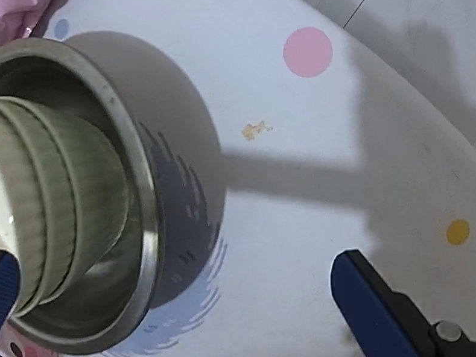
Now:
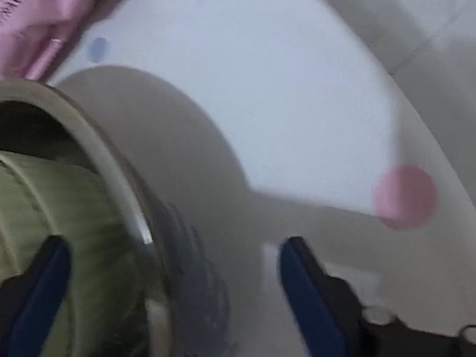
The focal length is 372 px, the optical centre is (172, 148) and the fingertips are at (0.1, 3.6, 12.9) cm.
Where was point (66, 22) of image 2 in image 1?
[34, 10]
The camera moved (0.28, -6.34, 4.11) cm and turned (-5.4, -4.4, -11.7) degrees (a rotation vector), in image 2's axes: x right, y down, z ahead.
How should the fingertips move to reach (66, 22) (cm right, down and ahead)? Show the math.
Same point in image 1: (34, 10)
Lens distortion: too large to triangulate
Depth ≈ 17.9 cm
Right of the camera ≈ -5.5 cm
Down from the camera ≈ -6.5 cm
Offset = (right, down, depth) − fingertips = (-5.5, -6.5, 17.9) − (0.1, 3.6, 12.9) = (-5.6, -10.1, 5.0) cm
Between the fingers? no
